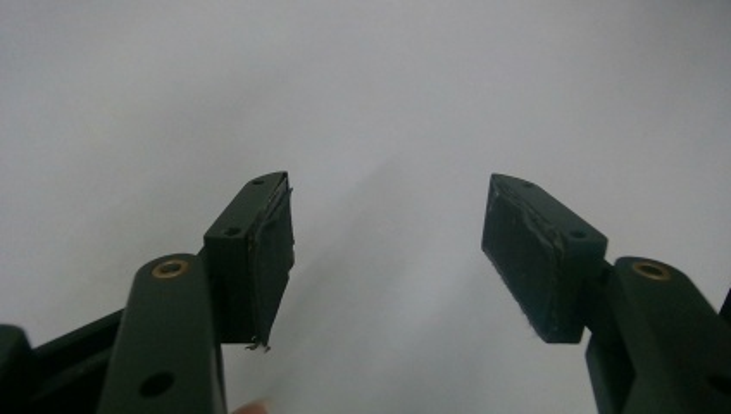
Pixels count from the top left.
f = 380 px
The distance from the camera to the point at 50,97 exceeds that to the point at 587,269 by 8 cm.
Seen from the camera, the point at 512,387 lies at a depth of 14 cm.
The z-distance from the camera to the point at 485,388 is 14 cm.
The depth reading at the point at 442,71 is 19 cm.
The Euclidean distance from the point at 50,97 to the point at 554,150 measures 23 cm.
